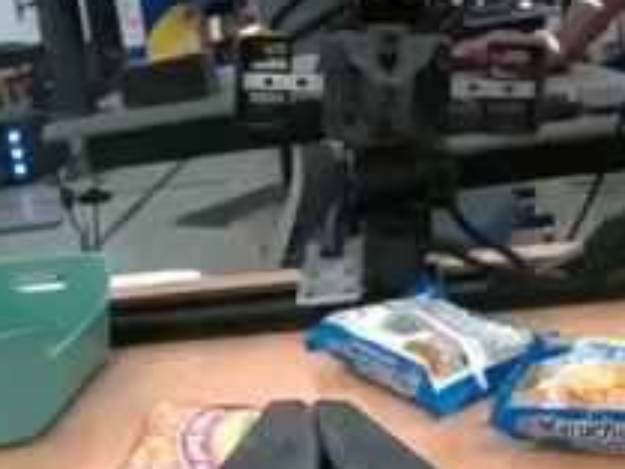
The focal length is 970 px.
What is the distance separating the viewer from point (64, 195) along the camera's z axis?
1237mm

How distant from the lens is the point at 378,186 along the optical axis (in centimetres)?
74.3

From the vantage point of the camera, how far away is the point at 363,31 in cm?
61.2

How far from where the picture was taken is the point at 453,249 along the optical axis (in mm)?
807

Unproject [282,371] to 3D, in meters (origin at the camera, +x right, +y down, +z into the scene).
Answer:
(-0.023, 0.097, 0.680)

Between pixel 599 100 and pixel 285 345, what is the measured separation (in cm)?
62.7

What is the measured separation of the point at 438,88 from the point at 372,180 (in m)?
0.171

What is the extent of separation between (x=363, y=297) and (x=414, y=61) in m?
0.244

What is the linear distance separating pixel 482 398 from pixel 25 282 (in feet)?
1.268

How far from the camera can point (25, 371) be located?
1.931 feet

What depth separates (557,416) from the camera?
20.03 inches

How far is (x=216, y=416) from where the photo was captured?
0.508 metres

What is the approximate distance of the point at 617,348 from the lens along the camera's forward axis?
1.769 feet

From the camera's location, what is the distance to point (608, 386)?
50.8 centimetres

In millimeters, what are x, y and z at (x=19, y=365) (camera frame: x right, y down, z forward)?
(-183, 82, 586)

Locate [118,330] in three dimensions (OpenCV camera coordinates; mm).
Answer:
(-160, 78, 778)

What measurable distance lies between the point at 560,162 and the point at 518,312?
47.6 centimetres
